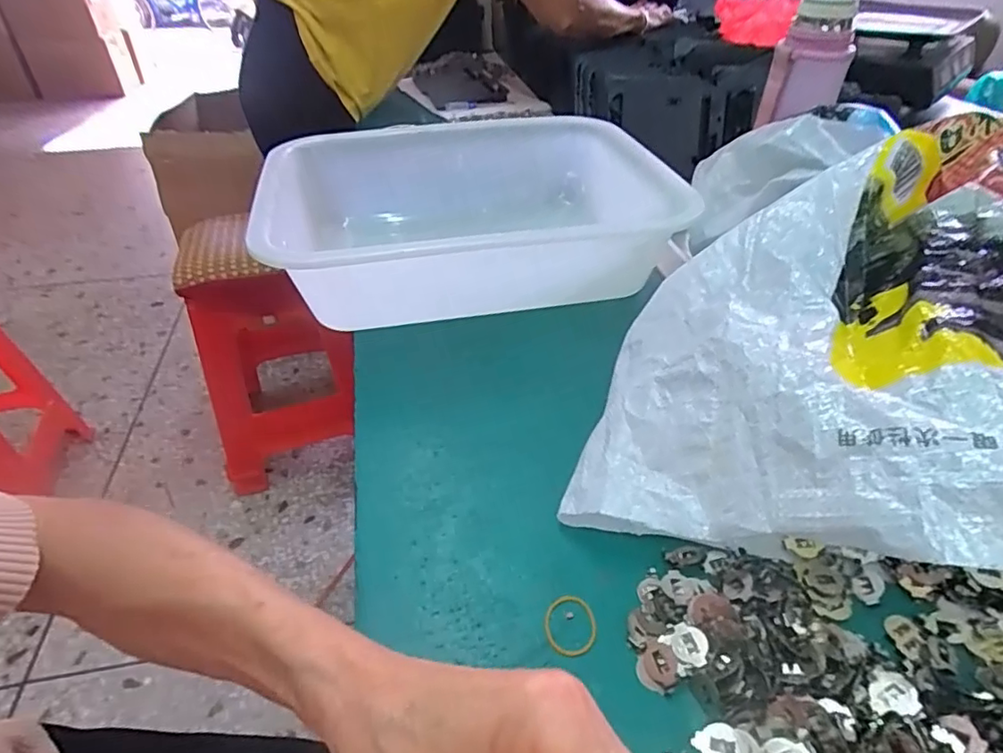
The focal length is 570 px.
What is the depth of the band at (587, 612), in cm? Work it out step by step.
Endpoints: (570, 595), (570, 657)
True size ≈ 3.2 cm
Size in pixels = 657 − 595 = 62 px
Distance from the camera = focal length × true size / size in pixels = 570 × 3.2 / 62 = 29.4 cm
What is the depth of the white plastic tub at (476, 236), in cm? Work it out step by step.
Endpoints: (245, 245), (701, 197)
True size ≈ 45.2 cm
Size in pixels = √((701 − 245)² + (245 − 197)²) = 459 px
Distance from the camera = focal length × true size / size in pixels = 570 × 45.2 / 459 = 56.1 cm
